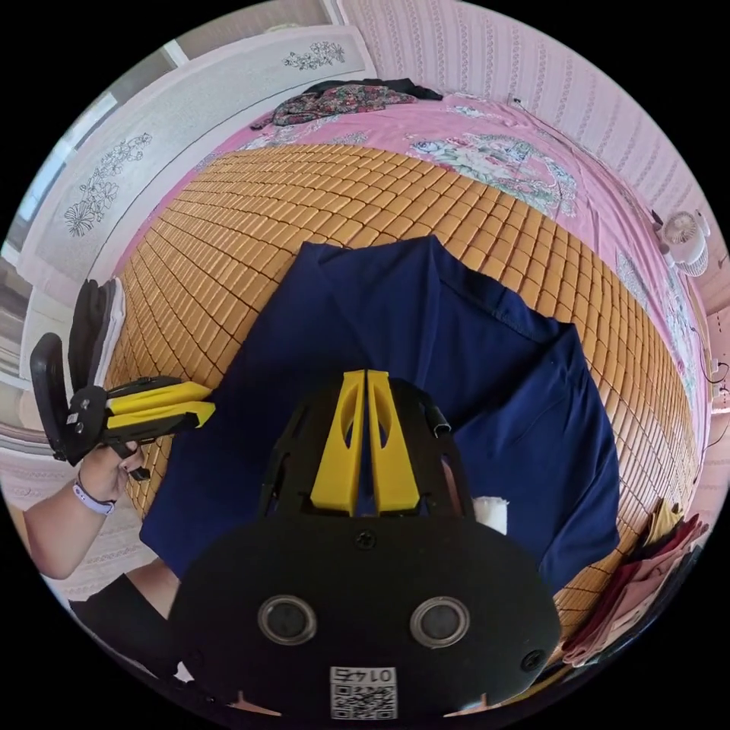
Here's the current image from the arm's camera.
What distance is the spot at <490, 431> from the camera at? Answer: About 5.9 in.
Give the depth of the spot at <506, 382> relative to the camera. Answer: About 6.2 in.
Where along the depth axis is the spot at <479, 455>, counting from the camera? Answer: About 5.9 in.
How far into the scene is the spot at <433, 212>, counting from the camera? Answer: About 7.9 in.
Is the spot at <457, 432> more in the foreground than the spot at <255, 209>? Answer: Yes.
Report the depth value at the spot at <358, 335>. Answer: About 6.8 in.
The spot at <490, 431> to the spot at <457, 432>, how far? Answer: About 1.1 in.
